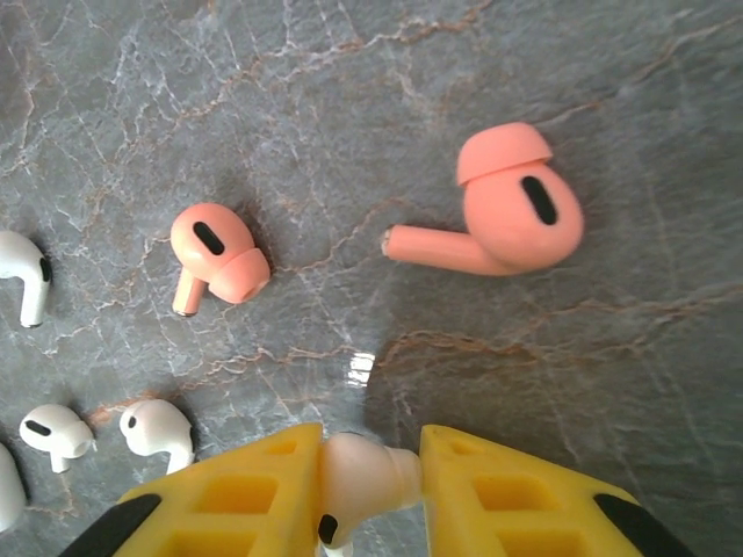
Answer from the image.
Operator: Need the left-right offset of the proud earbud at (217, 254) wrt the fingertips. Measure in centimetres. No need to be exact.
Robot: 3 cm to the left
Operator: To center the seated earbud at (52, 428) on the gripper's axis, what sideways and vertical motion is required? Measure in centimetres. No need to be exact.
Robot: 11 cm to the left, 4 cm down
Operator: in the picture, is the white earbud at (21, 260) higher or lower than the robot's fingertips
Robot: Higher
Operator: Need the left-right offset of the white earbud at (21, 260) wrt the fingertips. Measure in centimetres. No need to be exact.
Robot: 11 cm to the left
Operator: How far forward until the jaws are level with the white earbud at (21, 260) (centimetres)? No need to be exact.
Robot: 6 cm
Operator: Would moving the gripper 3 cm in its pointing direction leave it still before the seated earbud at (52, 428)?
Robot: Yes
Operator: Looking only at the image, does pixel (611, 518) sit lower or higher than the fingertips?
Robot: Lower
